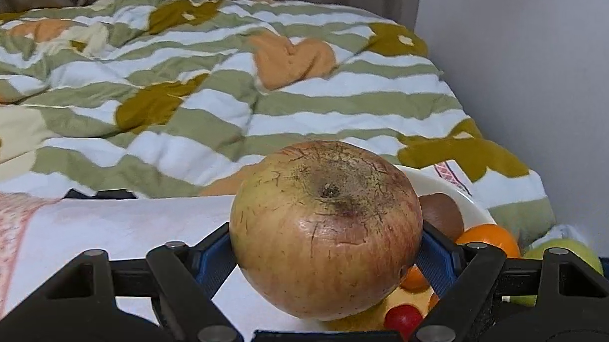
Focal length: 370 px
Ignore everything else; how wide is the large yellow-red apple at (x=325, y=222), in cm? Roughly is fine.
about 6 cm

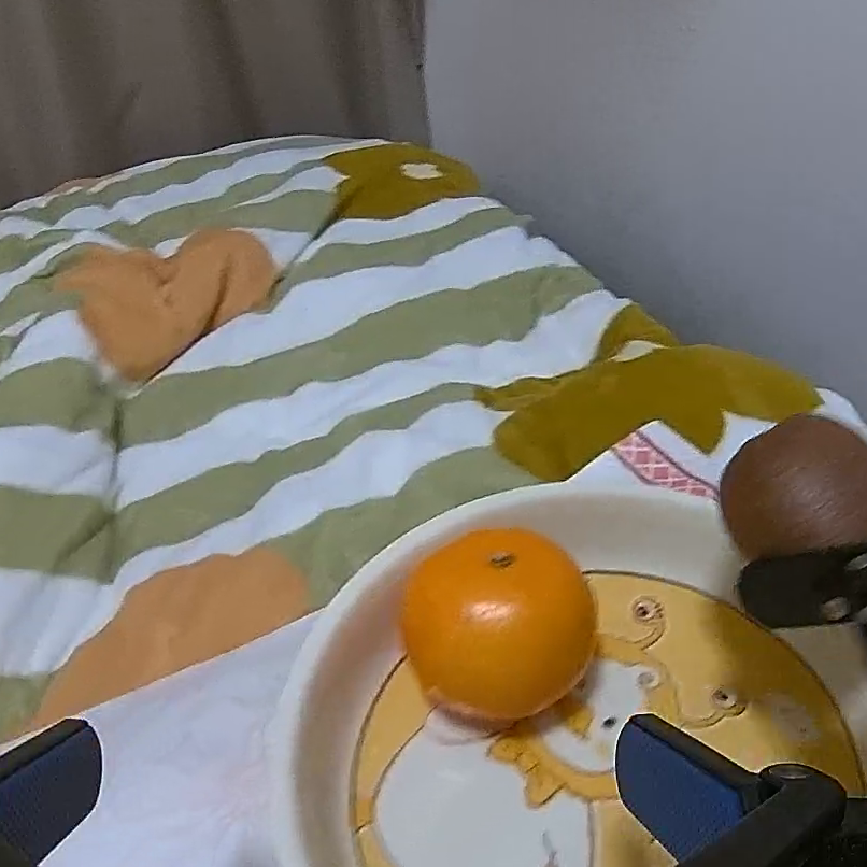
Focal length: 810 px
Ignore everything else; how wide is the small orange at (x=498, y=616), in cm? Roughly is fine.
about 5 cm

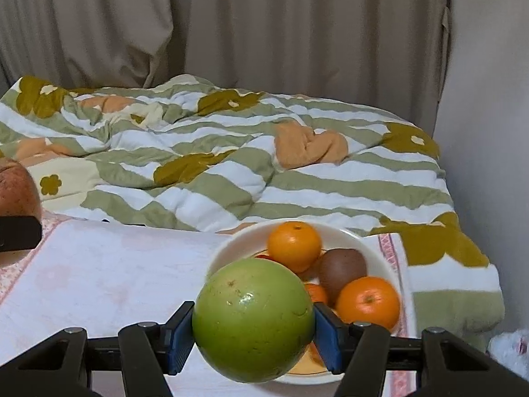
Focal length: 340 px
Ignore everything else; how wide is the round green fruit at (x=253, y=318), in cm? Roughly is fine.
about 4 cm

